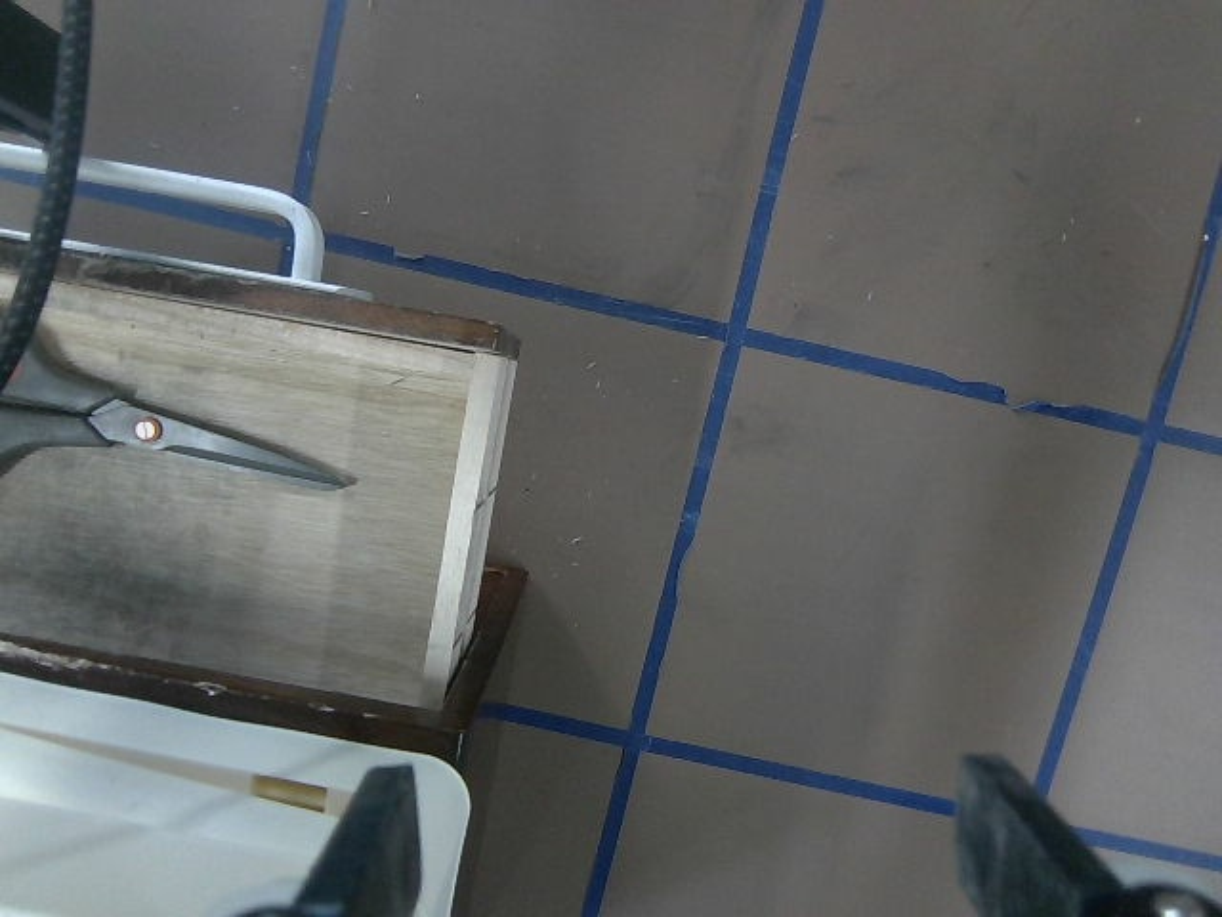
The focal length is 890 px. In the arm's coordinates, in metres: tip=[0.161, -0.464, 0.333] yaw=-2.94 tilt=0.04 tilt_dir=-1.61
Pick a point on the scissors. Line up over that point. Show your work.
Scissors: pixel (52, 405)
Going straight down, the gripper lands at: (636, 527)
Error right in the image ≈ -0.222 m
Error up in the image ≈ 0.072 m
Image right, in the arm's axes = (cos(yaw), sin(yaw)) = (cos(-2.94), sin(-2.94)) = (-0.980, -0.200)
Image up, in the arm's axes = (-sin(yaw), cos(yaw)) = (0.200, -0.980)
Move = error right × image right + error up × image up = -0.222 × (-0.980, -0.200) + 0.072 × (0.200, -0.980) = (0.232, -0.026) m
New position = tip + move = (0.161, -0.464) + (0.232, -0.026) = (0.393, -0.490) m
Distance to move = √(0.232² + (-0.026)²) = 0.233 m
Lined up to begin with (within 0.02 m)? 0.233 ≥ 0.02, so no
